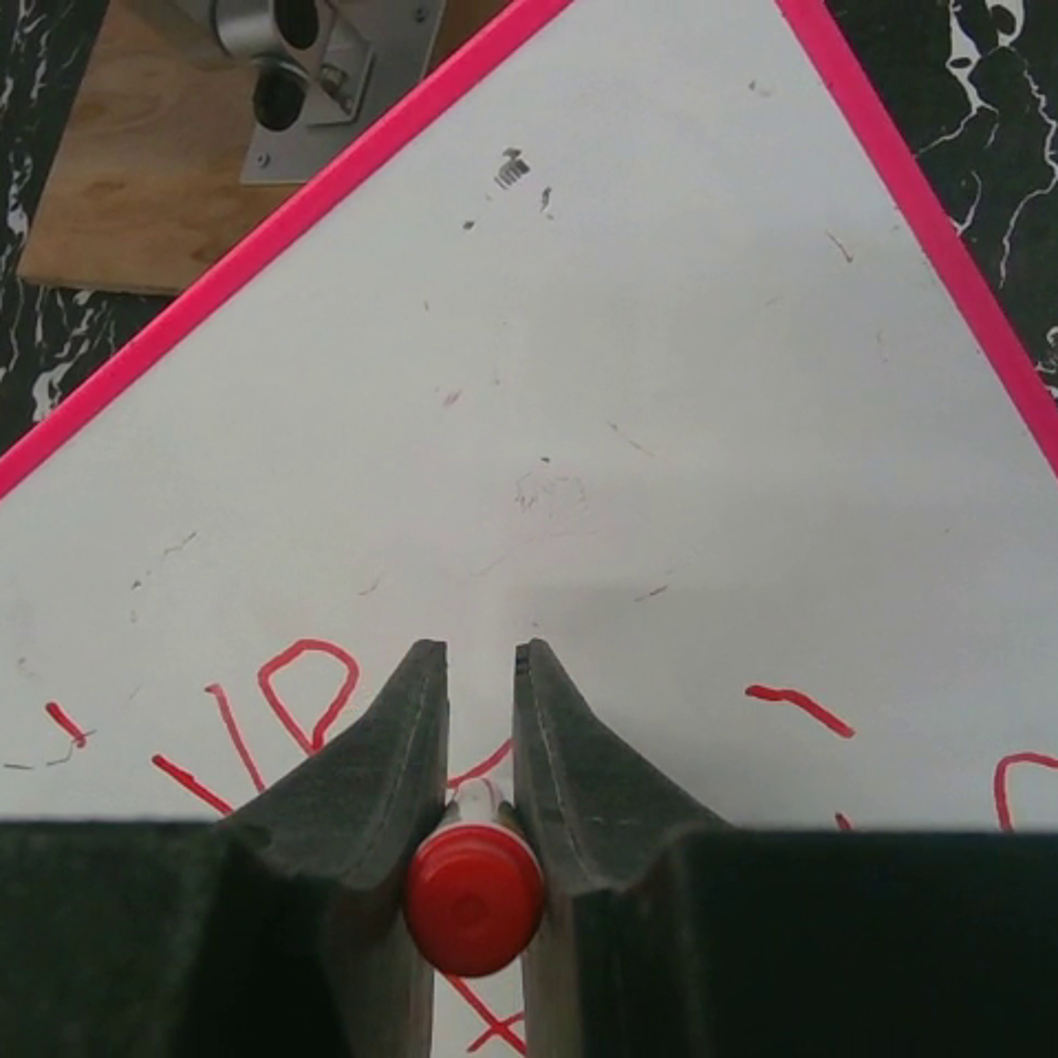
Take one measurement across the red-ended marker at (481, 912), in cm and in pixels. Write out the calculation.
Physical size ≈ 1.4 cm
Edge pixels: (439, 823), (507, 966)
Apparent size = √((507 - 439)² + (966 - 823)²) = 158 px
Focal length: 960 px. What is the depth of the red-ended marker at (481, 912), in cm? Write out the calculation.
Distance = focal length · physical size / apparent size = 960 · 1.4 / 158 = 8.5 cm
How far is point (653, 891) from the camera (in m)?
0.041
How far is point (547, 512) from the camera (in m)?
0.188
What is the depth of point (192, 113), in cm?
52.6
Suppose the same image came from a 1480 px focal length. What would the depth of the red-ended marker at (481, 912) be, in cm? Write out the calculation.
Distance = focal length · physical size / apparent size = 1480 · 1.4 / 158 = 13.1 cm
